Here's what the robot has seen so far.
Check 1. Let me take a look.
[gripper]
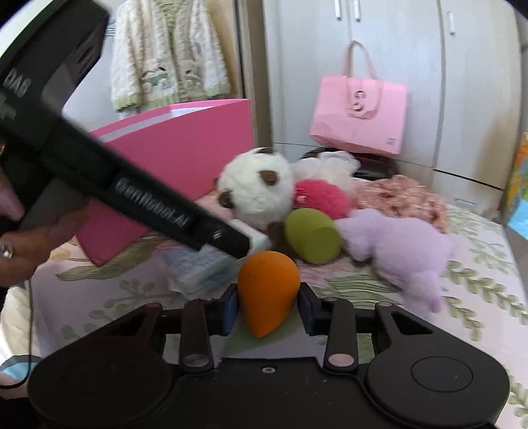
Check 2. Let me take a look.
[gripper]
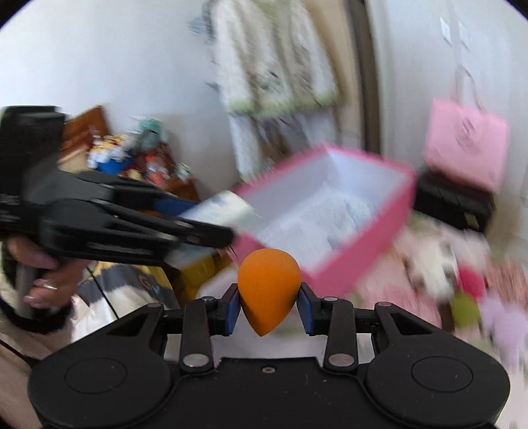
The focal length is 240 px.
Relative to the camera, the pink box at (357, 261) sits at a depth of 11.4 in.
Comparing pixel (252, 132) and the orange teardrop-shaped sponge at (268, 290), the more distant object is pixel (252, 132).
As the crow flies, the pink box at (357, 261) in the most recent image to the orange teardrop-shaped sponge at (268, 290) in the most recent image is 7.9 in.
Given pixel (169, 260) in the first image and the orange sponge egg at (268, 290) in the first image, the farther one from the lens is pixel (169, 260) in the first image.
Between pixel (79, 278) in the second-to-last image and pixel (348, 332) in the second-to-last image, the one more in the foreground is pixel (348, 332) in the second-to-last image.
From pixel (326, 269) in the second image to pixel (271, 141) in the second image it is 59.1 in.
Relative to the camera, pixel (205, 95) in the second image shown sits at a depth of 52.8 in.
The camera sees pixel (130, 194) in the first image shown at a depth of 3.4 in.
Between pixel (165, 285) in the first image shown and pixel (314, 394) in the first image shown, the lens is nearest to pixel (314, 394) in the first image shown.
